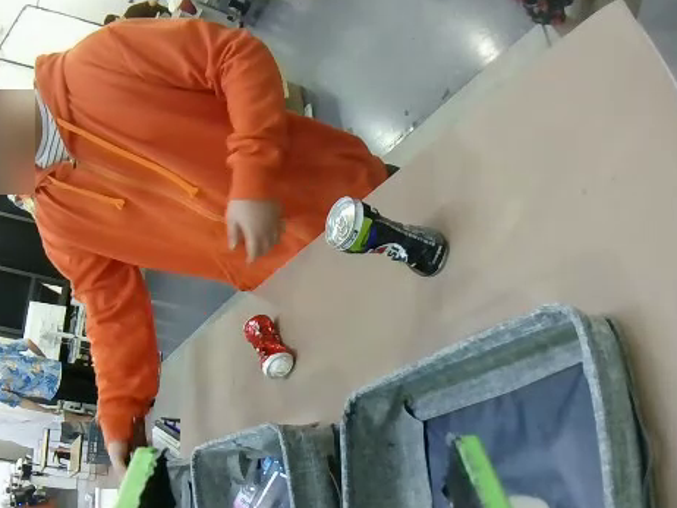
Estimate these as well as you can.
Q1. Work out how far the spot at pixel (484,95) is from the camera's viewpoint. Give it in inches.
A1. 73.5 inches

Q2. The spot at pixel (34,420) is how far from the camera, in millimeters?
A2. 4258 millimeters

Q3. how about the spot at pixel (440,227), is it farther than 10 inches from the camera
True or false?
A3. true

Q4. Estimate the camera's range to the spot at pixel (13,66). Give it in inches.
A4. 187.6 inches

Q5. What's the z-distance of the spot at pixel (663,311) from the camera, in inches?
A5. 14.1 inches

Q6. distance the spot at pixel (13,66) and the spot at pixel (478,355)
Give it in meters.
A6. 6.074 meters

